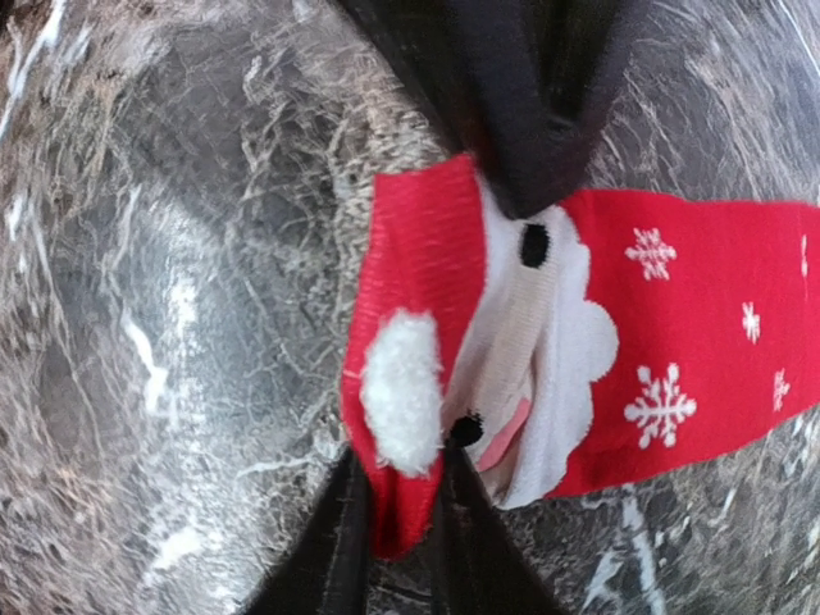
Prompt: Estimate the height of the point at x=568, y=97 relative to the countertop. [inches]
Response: The point at x=568, y=97 is 2.3 in above the countertop.

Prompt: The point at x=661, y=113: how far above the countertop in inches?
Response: Relative to the countertop, the height of the point at x=661, y=113 is 0.0 in.

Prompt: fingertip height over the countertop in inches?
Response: The tool tip's height over the countertop is 1.0 in.

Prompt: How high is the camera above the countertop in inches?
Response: The lens's height over the countertop is 4.2 in.

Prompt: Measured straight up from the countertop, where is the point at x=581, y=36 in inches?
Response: The point at x=581, y=36 is 2.5 in above the countertop.

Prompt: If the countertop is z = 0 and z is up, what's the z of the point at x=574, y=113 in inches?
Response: Measured up from the countertop, the point at x=574, y=113 is at 2.3 in.

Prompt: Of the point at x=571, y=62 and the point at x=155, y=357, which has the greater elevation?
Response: Of the point at x=571, y=62 and the point at x=155, y=357, the point at x=571, y=62 is higher.

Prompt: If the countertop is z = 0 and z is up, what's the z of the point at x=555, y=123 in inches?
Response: The point at x=555, y=123 is 2.2 in above the countertop.

